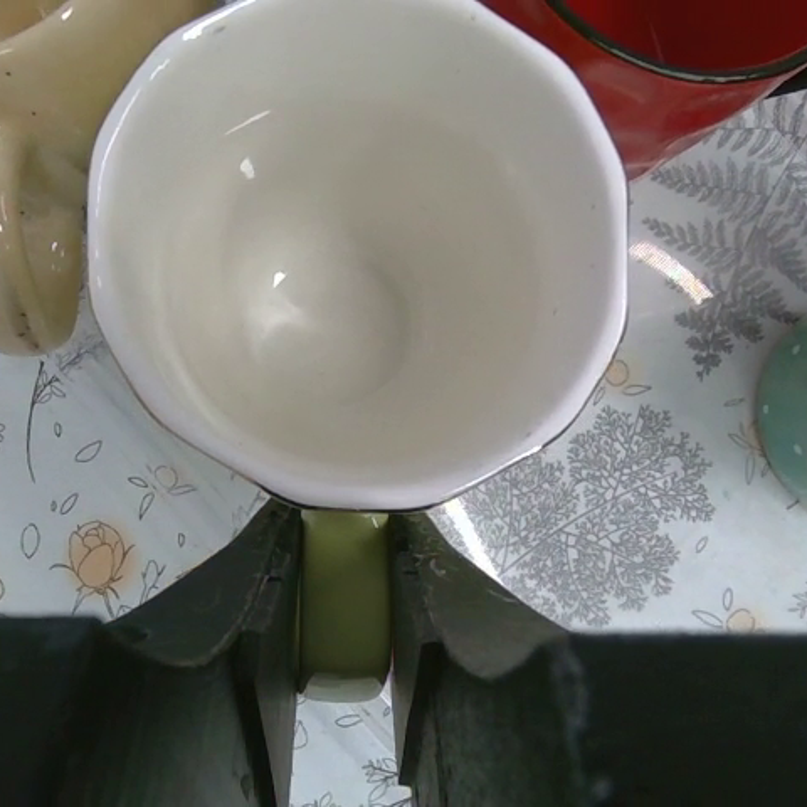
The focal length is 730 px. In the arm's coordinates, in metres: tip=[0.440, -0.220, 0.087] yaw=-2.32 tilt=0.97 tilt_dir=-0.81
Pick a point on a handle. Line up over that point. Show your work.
Handle: at (12, 251)
Spot straight below the gripper: (344, 502)
Gap right in the picture: about -0.066 m
Gap up in the picture: about 0.049 m
Picture right, in the arm's axes = (cos(yaw), sin(yaw)) = (cos(-2.32), sin(-2.32)) = (-0.681, -0.732)
Picture up, in the arm's axes = (-sin(yaw), cos(yaw)) = (0.732, -0.681)
Move = gap right * picture right + gap up * picture up = -0.066 * (-0.681, -0.732) + 0.049 * (0.732, -0.681) = (0.081, 0.015) m
Goal = tip + move = (0.440, -0.220) + (0.081, 0.015) = (0.521, -0.205) m
Distance to move = sqrt(0.081^2 + 0.015^2) = 0.082 m
Lined up already (within 0.02 m)? 0.082 >= 0.02, so no
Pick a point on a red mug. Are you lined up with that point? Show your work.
Red mug: at (675, 79)
Spot straight below the gripper: (344, 502)
Gap right in the picture: about 0.065 m
Gap up in the picture: about 0.084 m
Picture right, in the arm's axes = (cos(yaw), sin(yaw)) = (cos(-2.32), sin(-2.32)) = (-0.681, -0.732)
Picture up, in the arm's axes = (-sin(yaw), cos(yaw)) = (0.732, -0.681)
Move = gap right * picture right + gap up * picture up = 0.065 * (-0.681, -0.732) + 0.084 * (0.732, -0.681) = (0.017, -0.105) m
Goal = tip + move = (0.440, -0.220) + (0.017, -0.105) = (0.457, -0.325) m
Distance to move = sqrt(0.017^2 + (-0.105)^2) = 0.106 m
Lined up (within 0.02 m)? 0.106 >= 0.02, so no
